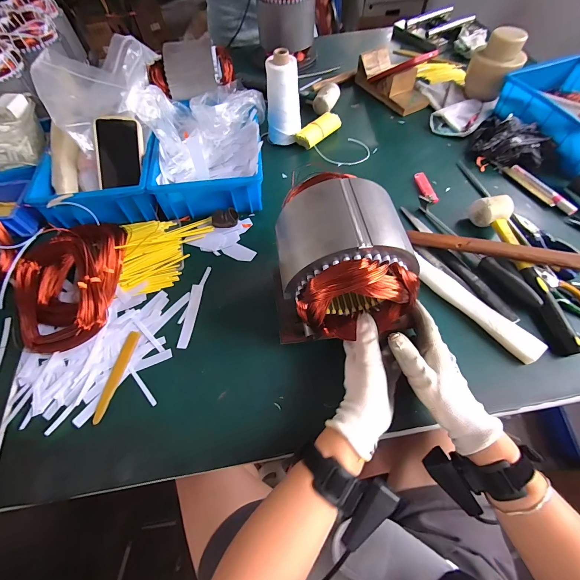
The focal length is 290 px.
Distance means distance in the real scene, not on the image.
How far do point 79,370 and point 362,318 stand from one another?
41.1cm

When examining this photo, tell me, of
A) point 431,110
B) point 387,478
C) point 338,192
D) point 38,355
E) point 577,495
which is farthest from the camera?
point 577,495

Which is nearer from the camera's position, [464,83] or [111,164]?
[111,164]

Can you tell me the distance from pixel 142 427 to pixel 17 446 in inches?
6.20

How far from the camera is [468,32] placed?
88.9 centimetres

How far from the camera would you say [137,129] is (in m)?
0.534

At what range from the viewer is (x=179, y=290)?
495 millimetres

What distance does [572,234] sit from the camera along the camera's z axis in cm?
54.4

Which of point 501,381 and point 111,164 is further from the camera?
point 111,164

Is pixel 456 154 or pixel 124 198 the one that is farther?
pixel 456 154

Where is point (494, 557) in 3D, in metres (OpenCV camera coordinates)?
(0.310, 0.406, 0.447)

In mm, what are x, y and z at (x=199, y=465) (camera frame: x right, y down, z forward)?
(-113, 219, 367)

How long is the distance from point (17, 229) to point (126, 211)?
7.71 inches

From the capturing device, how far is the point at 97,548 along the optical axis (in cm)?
87.8

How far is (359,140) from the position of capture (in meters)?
0.686

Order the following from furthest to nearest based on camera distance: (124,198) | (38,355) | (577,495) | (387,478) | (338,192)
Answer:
(577,495) > (387,478) > (124,198) > (38,355) > (338,192)

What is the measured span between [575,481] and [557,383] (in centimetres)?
77.9

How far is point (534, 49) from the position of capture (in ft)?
5.122

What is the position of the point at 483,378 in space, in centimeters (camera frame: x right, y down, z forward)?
(28.1, 13.0, 42.9)

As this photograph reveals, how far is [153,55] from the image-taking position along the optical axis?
0.519 metres

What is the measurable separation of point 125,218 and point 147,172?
10.0 centimetres

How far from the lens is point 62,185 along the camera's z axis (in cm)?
54.5

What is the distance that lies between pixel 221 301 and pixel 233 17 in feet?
3.384
